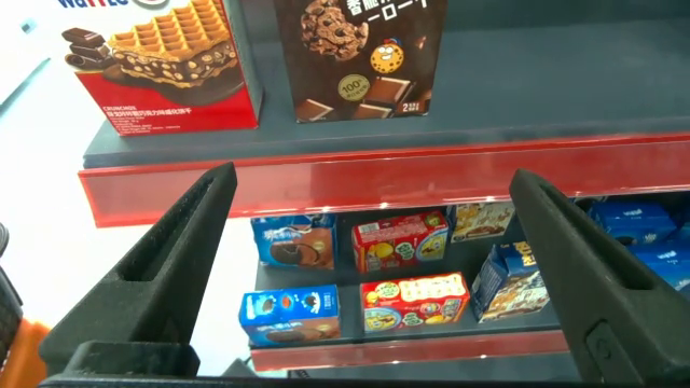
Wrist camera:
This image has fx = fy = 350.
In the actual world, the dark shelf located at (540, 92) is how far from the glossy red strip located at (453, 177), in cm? 9.8 centimeters
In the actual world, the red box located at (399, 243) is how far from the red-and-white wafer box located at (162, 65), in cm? 42.0 centimeters
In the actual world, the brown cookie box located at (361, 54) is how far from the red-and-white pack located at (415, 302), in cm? 38.0 centimeters
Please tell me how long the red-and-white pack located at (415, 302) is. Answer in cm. 15.2 centimeters
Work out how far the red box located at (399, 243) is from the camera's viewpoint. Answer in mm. 547 millimeters
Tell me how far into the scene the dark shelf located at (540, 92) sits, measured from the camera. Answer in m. 0.256 meters
